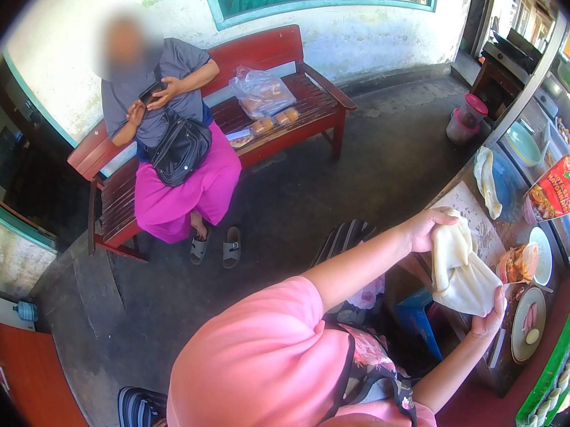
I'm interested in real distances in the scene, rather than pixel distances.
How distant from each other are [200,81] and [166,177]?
0.406m

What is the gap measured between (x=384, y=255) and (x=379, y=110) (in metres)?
1.541

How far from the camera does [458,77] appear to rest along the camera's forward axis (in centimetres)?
155.4

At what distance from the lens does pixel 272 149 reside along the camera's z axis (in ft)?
3.341

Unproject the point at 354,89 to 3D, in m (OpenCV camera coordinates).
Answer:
(0.538, -0.989, 1.469)

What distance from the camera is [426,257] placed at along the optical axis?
36.1cm

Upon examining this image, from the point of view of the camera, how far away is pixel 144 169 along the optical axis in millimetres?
784

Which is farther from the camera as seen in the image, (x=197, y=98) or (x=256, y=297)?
(x=197, y=98)

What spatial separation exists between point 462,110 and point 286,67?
1284mm

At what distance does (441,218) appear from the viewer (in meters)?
0.310

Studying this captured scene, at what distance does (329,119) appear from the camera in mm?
1003

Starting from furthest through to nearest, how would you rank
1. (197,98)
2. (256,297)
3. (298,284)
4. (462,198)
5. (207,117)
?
(207,117) → (197,98) → (462,198) → (298,284) → (256,297)

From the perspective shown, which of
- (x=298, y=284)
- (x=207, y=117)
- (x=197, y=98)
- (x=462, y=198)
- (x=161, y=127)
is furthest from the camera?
(x=207, y=117)

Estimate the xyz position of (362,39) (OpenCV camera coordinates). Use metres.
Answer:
(0.547, -1.282, 1.148)

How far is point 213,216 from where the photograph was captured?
38.42 inches

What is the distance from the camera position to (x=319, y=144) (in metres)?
1.400

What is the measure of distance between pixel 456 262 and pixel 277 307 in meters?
0.356

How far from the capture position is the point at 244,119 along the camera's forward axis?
3.418ft

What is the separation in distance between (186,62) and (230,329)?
0.926m

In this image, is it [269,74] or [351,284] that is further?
[269,74]

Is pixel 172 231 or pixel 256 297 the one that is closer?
pixel 256 297

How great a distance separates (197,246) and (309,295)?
102.8cm

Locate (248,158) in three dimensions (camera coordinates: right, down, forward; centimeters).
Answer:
(-16.4, -24.9, 96.3)
